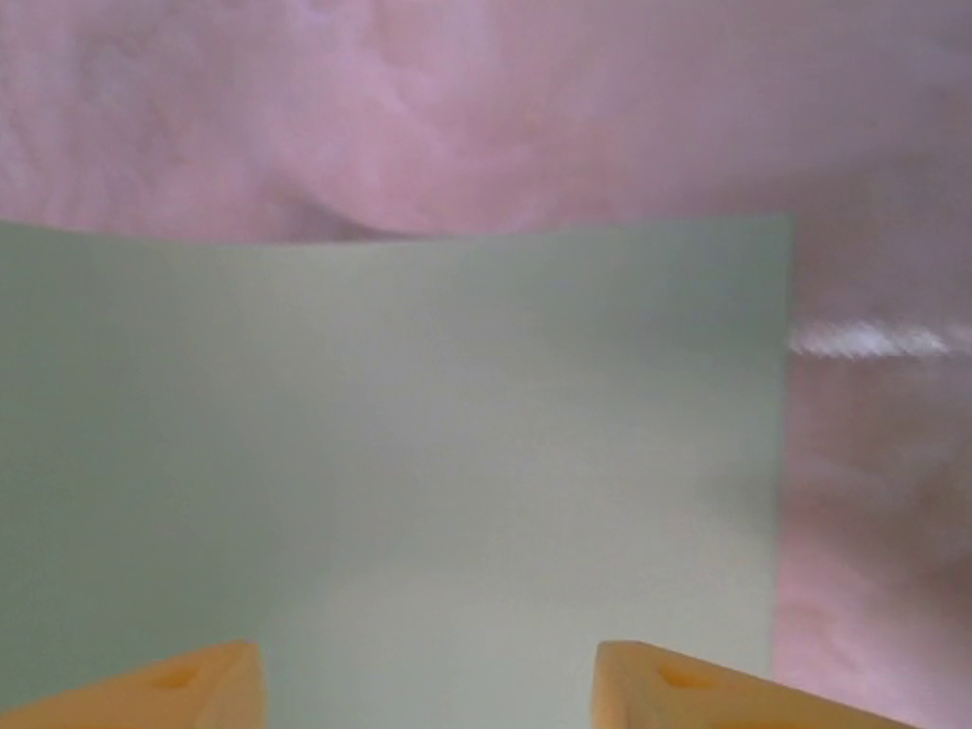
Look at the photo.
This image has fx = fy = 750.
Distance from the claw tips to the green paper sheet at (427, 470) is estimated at 7.3 centimetres.
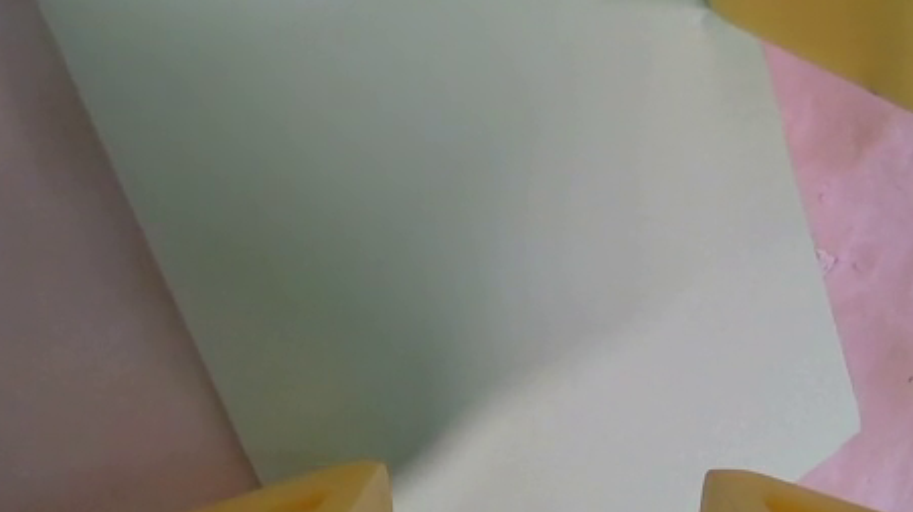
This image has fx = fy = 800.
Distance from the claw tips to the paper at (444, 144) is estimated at 4.9 centimetres.
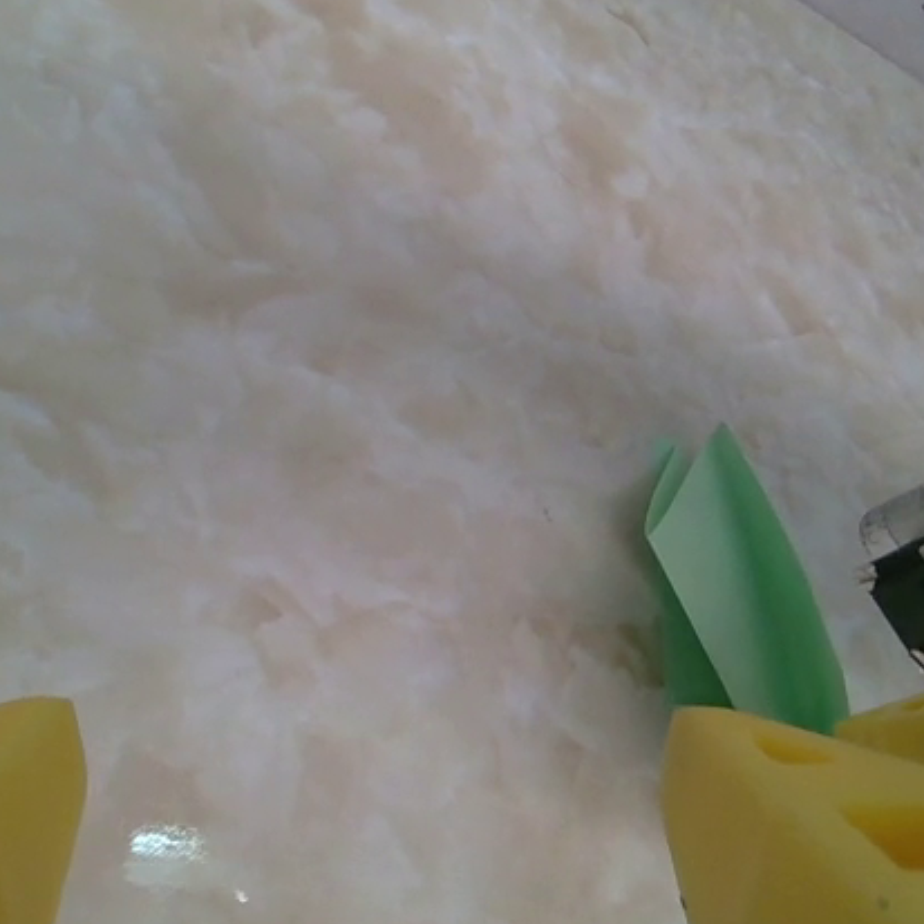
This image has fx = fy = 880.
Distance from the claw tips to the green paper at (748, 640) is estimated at 20.6 centimetres.
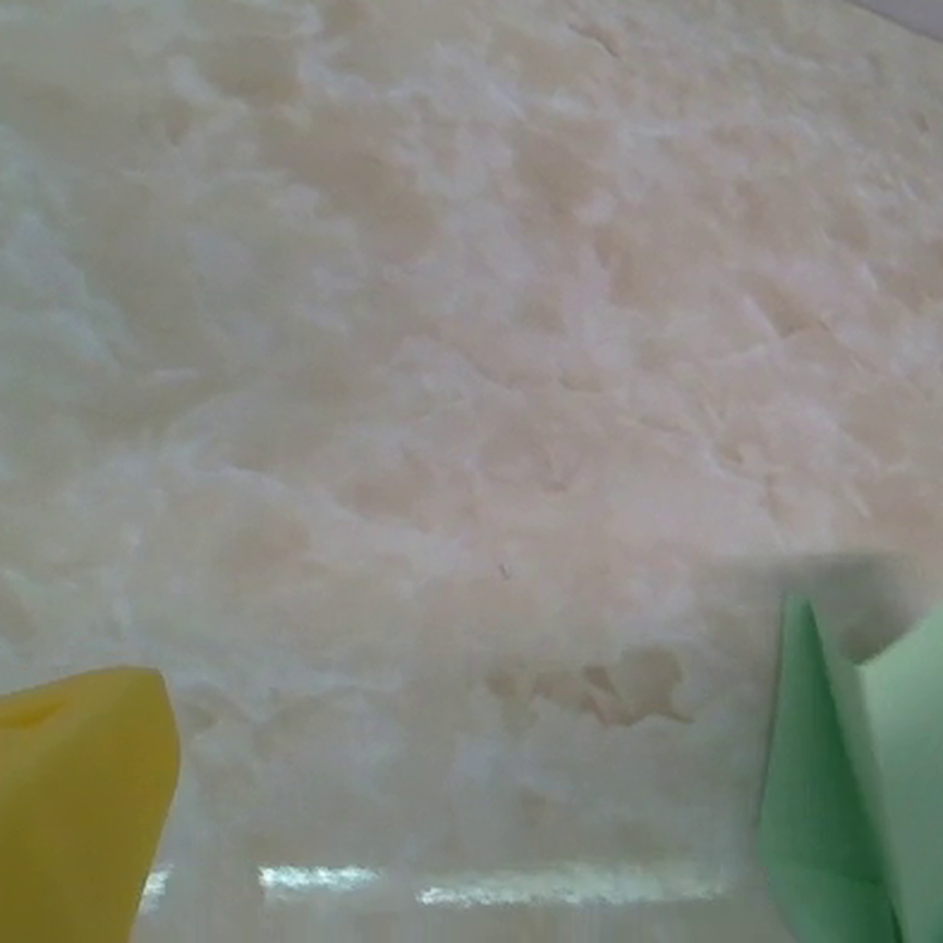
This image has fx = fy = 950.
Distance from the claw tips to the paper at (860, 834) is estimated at 31.2 centimetres.
